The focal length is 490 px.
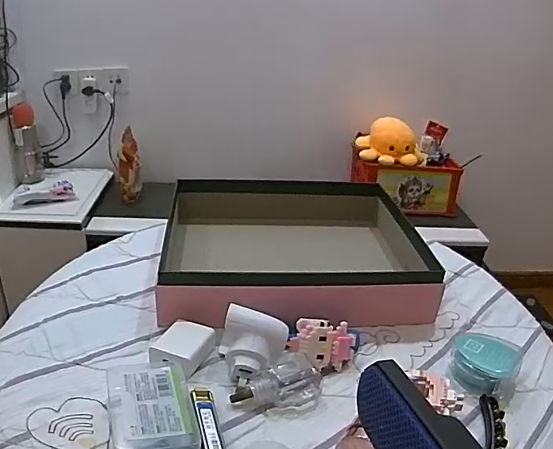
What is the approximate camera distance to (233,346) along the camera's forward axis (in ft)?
1.290

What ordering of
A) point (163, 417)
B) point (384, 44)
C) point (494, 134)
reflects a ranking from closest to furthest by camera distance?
point (163, 417), point (384, 44), point (494, 134)

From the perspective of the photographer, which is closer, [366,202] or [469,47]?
[366,202]

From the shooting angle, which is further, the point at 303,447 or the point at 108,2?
the point at 108,2

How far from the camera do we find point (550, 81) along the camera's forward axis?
62.56 inches

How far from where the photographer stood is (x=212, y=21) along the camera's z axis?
1.421 m

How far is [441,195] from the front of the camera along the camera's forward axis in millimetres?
1497

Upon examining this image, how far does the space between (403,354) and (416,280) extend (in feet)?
0.236

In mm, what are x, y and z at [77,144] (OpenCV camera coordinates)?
(-659, -273, 1531)

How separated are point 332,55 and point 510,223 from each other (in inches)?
38.32

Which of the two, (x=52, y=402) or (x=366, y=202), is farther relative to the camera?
(x=366, y=202)

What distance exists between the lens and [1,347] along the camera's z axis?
388 mm

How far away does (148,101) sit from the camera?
4.946ft

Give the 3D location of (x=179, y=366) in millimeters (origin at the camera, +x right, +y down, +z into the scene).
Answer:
(-71, 110, 362)

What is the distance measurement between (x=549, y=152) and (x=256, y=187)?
5.107 ft

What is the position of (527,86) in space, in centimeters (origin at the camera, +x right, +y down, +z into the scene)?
(95.5, -48.8, 159.4)

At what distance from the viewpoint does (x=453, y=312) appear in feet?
1.653

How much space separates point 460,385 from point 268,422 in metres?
0.181

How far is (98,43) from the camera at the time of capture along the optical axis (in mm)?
1409

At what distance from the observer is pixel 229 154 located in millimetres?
1607

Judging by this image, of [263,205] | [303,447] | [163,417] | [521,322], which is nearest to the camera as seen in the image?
[163,417]

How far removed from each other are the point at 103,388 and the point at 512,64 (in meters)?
1.714

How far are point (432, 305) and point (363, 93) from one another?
3.948 ft
